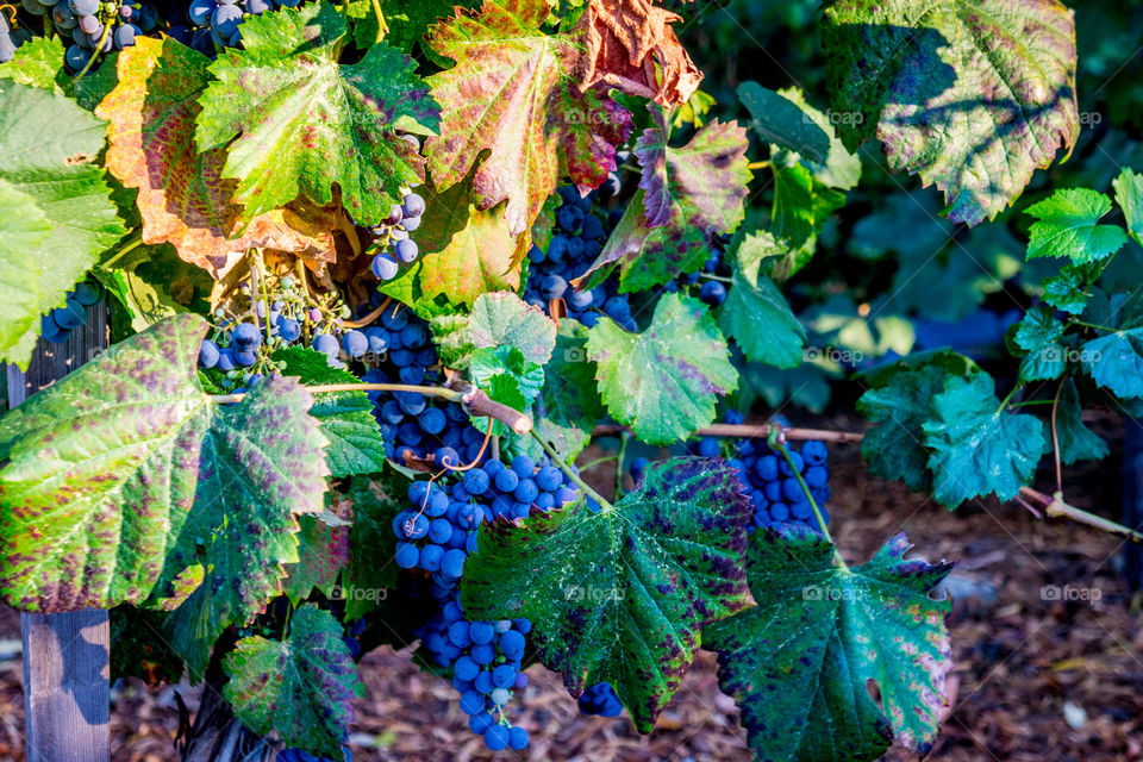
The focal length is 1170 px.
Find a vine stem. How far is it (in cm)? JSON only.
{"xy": [451, 395], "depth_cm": 60.7}
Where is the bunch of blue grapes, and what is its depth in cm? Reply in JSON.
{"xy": [445, 557], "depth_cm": 64.7}
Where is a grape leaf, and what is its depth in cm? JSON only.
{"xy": [620, 580], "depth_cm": 62.0}
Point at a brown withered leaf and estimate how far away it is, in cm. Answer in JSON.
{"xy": [188, 172], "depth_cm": 58.7}
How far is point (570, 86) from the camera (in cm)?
59.6
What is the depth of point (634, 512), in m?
0.631
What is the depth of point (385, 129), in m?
0.567
